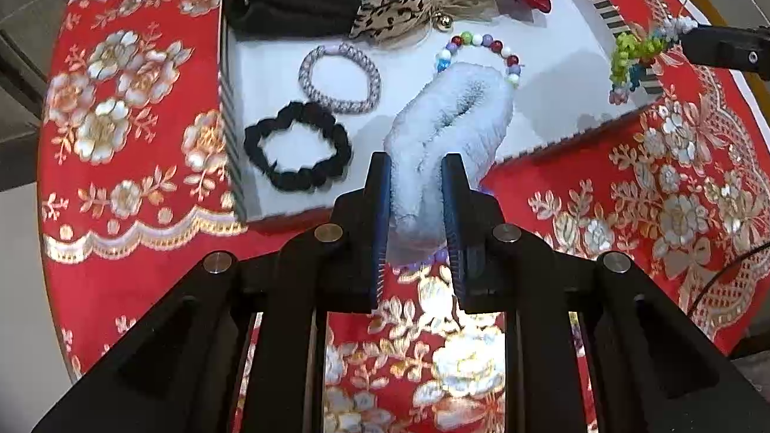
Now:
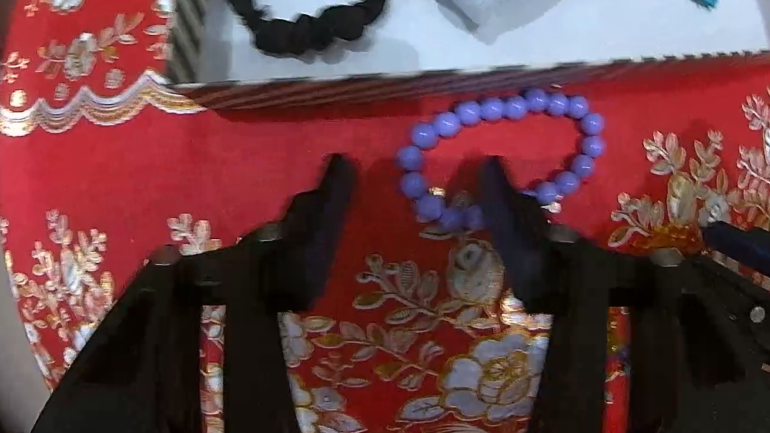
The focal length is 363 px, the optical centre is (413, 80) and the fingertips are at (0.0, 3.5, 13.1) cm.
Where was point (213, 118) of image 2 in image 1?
[253, 235]
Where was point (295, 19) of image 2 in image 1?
[298, 170]
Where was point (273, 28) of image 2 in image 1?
[286, 177]
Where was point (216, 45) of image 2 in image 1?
[249, 191]
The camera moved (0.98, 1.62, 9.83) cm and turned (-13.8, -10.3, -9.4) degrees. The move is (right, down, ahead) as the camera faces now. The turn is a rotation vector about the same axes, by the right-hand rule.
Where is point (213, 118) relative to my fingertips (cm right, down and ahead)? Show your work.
Match in image 1: (253, 235)
Lens distortion: too large to triangulate
Estimated depth ≈ 13.3 cm
Right of the camera ≈ -8.3 cm
Down from the camera ≈ 1.6 cm
From the fingertips = (right, down, depth) - fingertips = (-8.3, 1.6, 13.3) - (0.0, 3.5, 13.1) = (-8.3, -1.9, 0.2) cm
Would closing now pinch that exact spot? no
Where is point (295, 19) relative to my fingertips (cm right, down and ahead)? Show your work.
Match in image 1: (298, 170)
Lens distortion: small
Without the rotation = (298, 170) rotated by (13.8, 10.3, 9.4) degrees = (363, 66)
Parallax in x = 363 - 295 = 68 px
Pixels from centre = 363 - 413 = -50 px
Depth = (focal length · move right - pixels from centre · move ahead) / parallax = (363 · 0.98 - (-50) · 9.83) / 68 = (355.74 - (-491.5)) / 68 = 847.24 / 68 = 12.5 cm
Right of the camera ≈ -4.3 cm
Down from the camera ≈ -2.2 cm
From the fingertips = (right, down, depth) - fingertips = (-4.3, -2.2, 12.5) - (0.0, 3.5, 13.1) = (-4.3, -5.7, -0.6) cm
Would closing now pinch that exact spot? no
